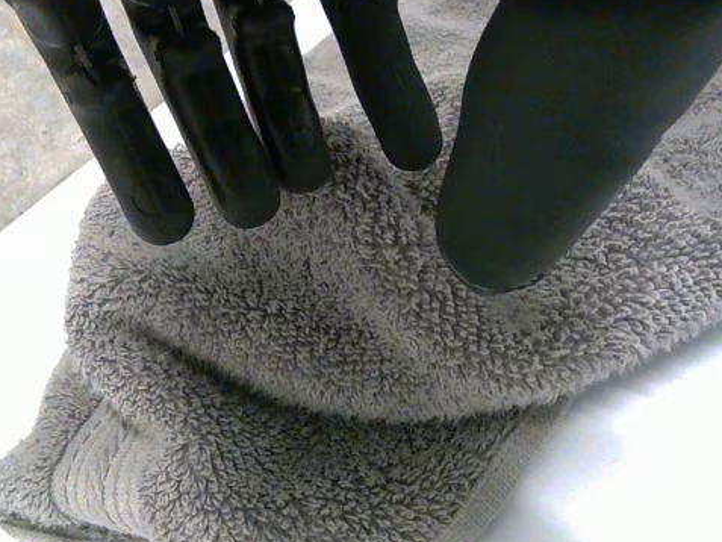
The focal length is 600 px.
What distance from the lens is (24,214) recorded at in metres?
0.589

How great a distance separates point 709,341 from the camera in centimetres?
29.5

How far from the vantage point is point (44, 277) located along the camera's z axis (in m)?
0.506

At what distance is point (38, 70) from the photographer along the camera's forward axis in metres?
0.575

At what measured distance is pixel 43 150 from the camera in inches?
23.43

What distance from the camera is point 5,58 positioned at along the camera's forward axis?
1.820 feet

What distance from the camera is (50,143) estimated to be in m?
0.598

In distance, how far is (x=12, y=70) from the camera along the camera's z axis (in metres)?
0.561
